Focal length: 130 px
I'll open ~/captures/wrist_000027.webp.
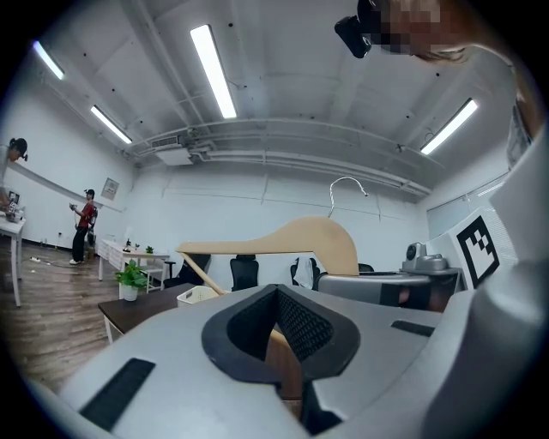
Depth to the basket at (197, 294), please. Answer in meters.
0.62 m.
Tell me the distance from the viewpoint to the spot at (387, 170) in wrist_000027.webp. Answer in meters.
2.33 m.
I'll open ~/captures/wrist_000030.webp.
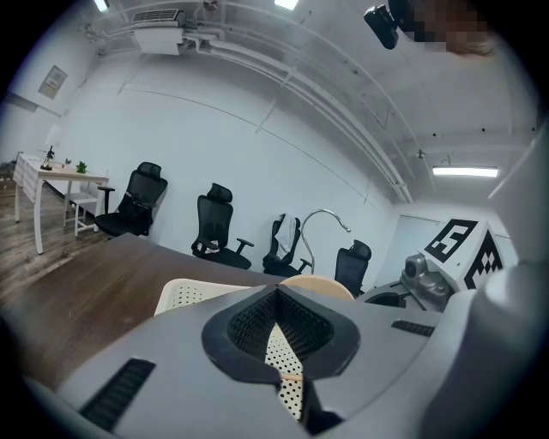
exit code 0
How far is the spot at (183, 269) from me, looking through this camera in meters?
0.39 m.
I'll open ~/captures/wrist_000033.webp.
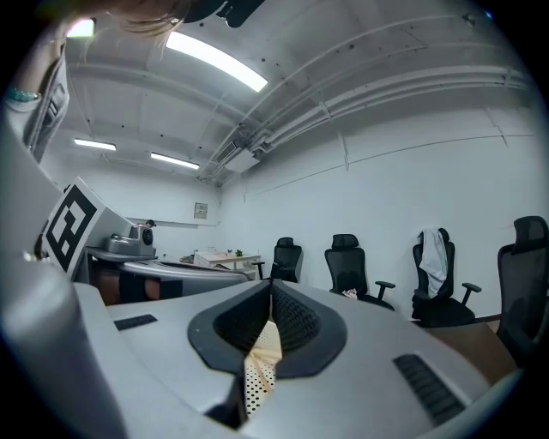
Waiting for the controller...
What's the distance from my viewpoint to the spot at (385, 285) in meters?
0.97 m.
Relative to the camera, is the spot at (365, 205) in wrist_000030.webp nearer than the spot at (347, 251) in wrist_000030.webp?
No.
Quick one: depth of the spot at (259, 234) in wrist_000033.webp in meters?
2.87 m.
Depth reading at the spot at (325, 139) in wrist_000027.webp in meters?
2.10 m.
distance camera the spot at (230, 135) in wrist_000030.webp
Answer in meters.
1.52 m.
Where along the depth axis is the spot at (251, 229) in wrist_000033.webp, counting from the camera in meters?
3.10 m.
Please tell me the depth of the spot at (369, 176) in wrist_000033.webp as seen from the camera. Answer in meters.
1.43 m.
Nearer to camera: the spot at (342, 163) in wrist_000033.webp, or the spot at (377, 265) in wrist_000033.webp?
The spot at (377, 265) in wrist_000033.webp.
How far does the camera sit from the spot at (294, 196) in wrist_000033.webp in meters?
2.31 m.
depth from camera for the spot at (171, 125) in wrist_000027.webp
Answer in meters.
2.03 m.
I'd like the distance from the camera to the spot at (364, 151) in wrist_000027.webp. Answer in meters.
2.24 m.
